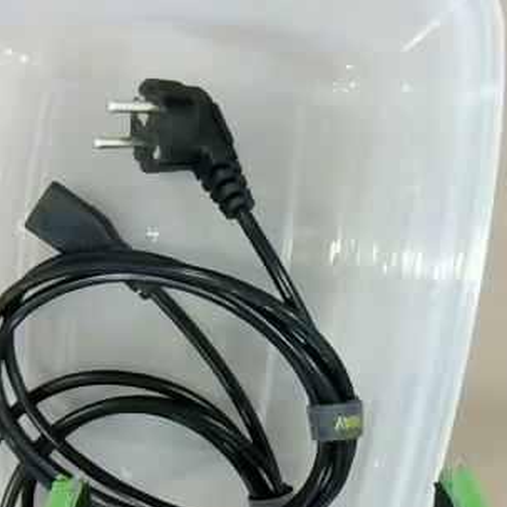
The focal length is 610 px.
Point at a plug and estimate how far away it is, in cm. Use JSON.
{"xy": [178, 131], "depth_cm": 20.7}
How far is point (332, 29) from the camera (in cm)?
21.9
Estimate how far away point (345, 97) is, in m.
0.250
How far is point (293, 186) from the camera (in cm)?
25.6
